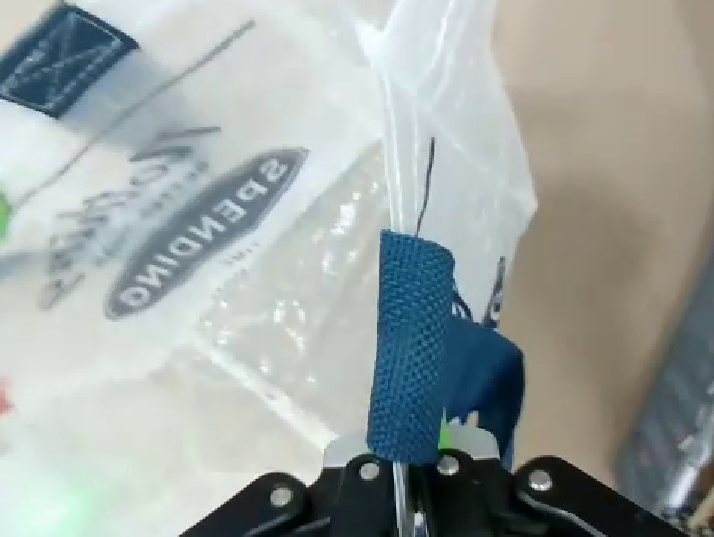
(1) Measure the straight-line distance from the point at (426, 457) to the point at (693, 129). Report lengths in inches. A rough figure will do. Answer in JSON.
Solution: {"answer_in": 13}
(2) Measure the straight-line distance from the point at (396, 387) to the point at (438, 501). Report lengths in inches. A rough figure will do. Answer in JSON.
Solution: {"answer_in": 1}
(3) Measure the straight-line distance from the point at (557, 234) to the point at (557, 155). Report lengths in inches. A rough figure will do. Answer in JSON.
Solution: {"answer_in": 2}
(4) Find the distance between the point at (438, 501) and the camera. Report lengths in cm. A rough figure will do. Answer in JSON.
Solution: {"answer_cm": 9}
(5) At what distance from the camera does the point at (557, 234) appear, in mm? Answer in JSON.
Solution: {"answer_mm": 358}
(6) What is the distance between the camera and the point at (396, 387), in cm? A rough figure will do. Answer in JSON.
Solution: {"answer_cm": 10}
